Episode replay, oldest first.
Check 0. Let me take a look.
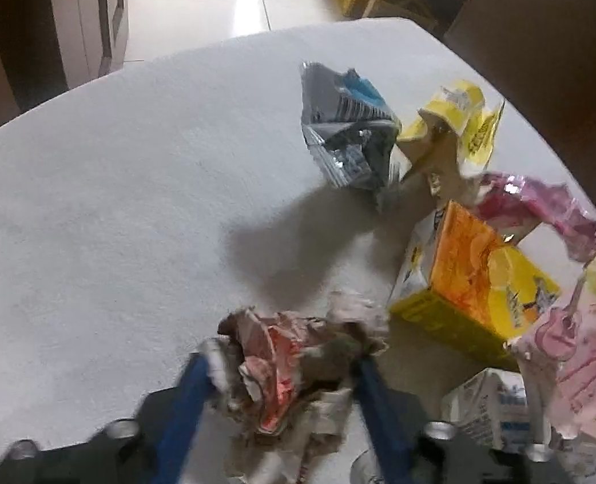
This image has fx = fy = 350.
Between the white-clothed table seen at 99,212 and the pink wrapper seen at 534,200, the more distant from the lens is the pink wrapper.
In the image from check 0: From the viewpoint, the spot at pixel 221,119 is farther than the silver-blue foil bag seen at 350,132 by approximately 2 in.
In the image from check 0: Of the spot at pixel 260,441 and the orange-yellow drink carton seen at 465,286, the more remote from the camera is the orange-yellow drink carton seen at 465,286.
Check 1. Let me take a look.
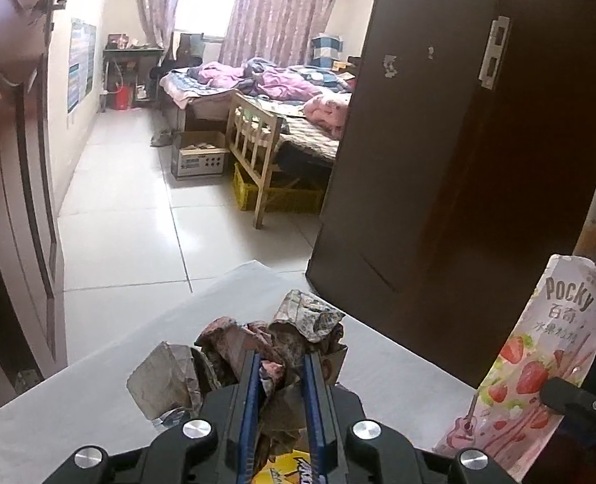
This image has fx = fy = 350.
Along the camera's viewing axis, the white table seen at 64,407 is 12 in out.
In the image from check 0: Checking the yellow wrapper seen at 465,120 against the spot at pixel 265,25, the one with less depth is the yellow wrapper seen at 465,120.
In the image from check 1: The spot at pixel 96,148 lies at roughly 91 in from the camera.
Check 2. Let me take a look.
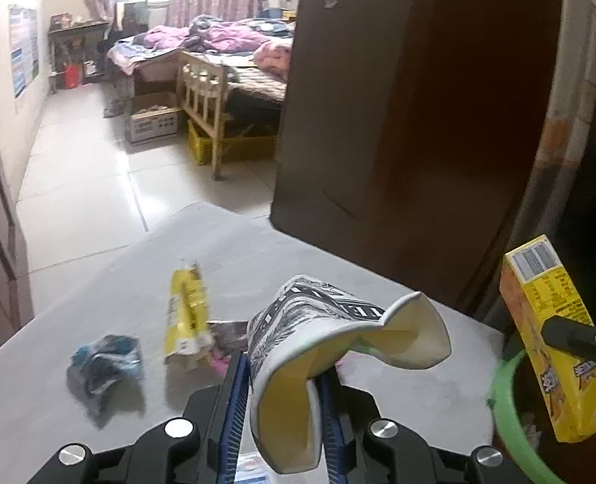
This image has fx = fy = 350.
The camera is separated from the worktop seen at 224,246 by 19 in.
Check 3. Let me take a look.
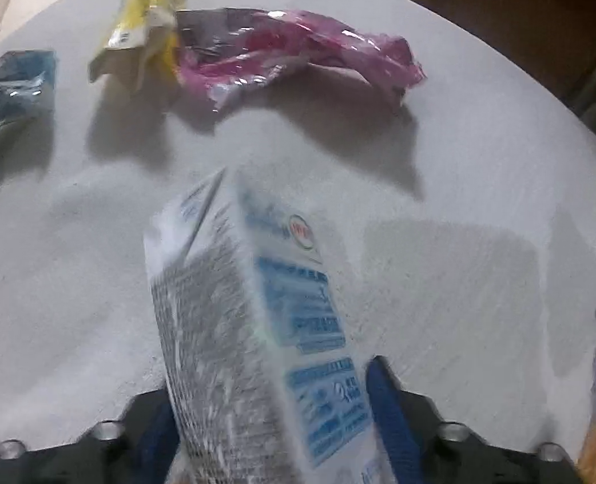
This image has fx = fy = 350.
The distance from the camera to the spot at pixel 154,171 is 6 in.
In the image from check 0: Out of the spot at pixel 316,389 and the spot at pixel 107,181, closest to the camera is the spot at pixel 316,389.
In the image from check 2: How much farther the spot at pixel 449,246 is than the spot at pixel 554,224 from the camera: 7 in.
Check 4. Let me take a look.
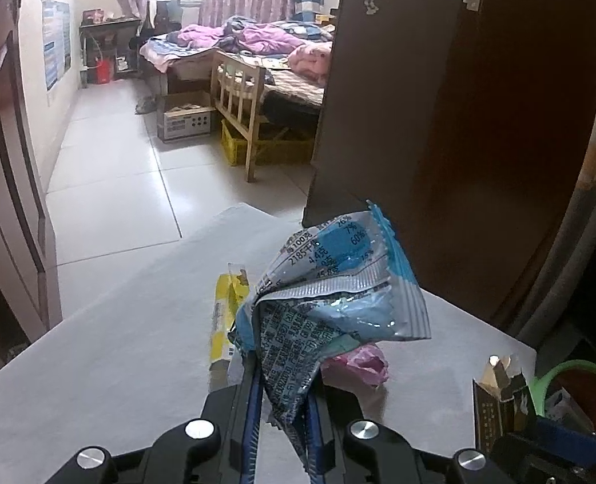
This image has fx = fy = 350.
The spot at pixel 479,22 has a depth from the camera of 16 in.
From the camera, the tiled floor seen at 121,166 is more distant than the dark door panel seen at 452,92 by 44 in.
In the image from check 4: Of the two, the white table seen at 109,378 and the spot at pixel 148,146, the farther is the spot at pixel 148,146.
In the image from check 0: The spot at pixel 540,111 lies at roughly 24 in from the camera.
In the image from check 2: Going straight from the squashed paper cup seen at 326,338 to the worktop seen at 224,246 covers 16 in.
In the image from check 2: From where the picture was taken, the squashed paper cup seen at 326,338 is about 4 in away.
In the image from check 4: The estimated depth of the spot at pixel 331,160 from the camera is 44 in.
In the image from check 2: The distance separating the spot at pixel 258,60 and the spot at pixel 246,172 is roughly 34 in.
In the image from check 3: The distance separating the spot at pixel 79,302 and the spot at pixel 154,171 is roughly 3 in.
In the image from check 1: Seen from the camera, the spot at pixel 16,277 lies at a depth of 18 in.
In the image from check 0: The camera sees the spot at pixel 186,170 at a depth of 7 in.
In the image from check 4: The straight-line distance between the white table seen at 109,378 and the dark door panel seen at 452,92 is 25 in.
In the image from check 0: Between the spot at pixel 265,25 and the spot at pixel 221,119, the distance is 47 in.
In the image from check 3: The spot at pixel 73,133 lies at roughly 6 in from the camera.
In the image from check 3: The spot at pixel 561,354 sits 6 in from the camera.
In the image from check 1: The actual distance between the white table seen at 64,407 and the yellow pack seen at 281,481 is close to 10 in.
